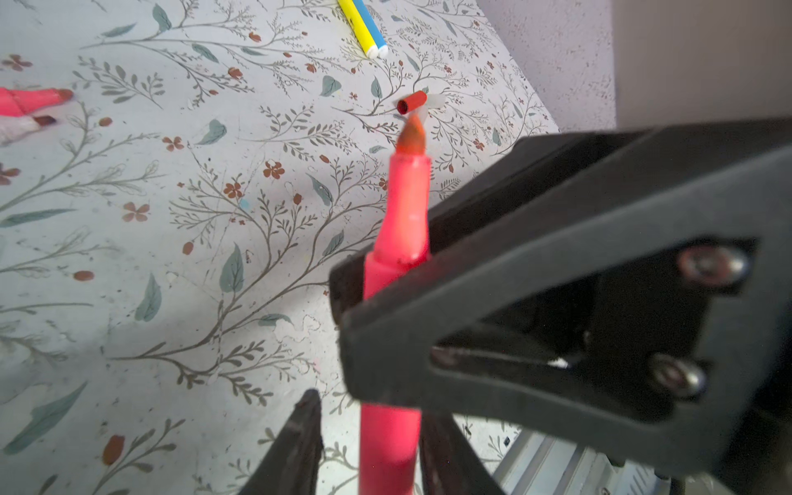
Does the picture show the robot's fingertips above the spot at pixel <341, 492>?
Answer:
Yep
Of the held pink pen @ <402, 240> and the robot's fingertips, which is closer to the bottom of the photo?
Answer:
The robot's fingertips
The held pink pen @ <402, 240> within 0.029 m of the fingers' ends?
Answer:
Nope
